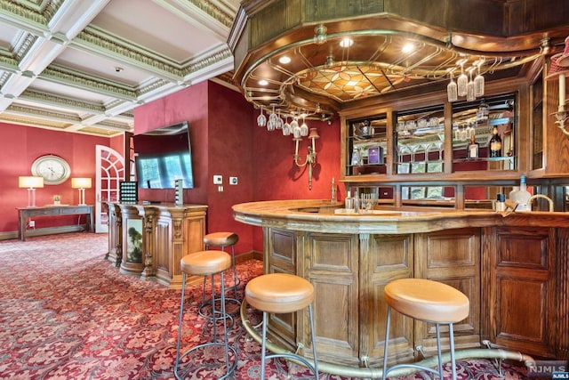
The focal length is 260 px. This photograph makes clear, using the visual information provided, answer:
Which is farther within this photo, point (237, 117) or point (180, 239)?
point (237, 117)

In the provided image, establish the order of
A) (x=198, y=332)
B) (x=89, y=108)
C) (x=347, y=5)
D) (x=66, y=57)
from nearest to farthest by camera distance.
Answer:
(x=347, y=5) → (x=198, y=332) → (x=66, y=57) → (x=89, y=108)

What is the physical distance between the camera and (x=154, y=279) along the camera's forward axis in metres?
3.58

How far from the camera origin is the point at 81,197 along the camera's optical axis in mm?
7406

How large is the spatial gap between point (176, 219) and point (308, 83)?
7.73ft

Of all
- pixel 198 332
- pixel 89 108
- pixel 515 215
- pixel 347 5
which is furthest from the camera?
pixel 89 108

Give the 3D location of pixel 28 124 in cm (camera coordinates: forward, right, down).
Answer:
(652, -654, -168)

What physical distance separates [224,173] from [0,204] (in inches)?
247

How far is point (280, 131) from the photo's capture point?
432 cm

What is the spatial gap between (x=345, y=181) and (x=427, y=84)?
1.38 metres

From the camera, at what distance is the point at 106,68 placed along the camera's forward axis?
397cm

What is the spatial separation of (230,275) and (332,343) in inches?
89.1

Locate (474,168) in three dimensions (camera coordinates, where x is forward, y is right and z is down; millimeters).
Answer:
(2672, 1983, -223)

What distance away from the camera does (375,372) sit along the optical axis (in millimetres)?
1685

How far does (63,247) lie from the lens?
540cm

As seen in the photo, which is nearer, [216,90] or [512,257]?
[512,257]

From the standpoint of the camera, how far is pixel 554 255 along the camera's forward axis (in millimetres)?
1779

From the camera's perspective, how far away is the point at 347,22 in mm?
1451

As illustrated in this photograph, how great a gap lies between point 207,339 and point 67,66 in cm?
450

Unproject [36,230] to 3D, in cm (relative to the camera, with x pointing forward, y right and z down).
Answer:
(660, -639, 103)

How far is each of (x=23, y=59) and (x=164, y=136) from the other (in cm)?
187

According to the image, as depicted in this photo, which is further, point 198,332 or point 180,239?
point 180,239

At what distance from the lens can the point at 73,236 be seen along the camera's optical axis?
21.8 ft
